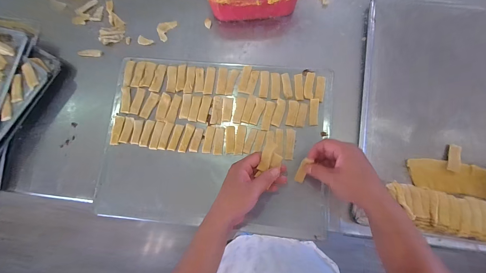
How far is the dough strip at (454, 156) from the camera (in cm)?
40.2
